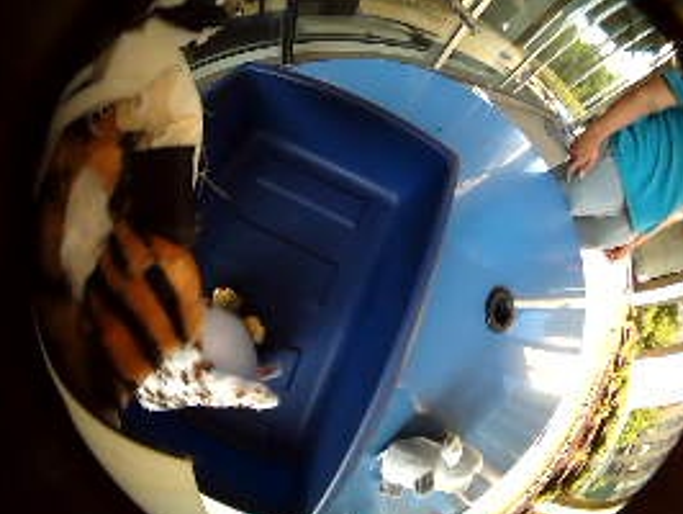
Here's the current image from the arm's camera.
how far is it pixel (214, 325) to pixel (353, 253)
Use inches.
5.8 inches.
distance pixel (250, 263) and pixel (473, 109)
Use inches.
21.9 inches.
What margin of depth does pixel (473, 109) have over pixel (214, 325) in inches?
7.4 inches.
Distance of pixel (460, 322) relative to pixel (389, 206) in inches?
7.1 inches.
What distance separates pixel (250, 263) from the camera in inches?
7.6 inches.
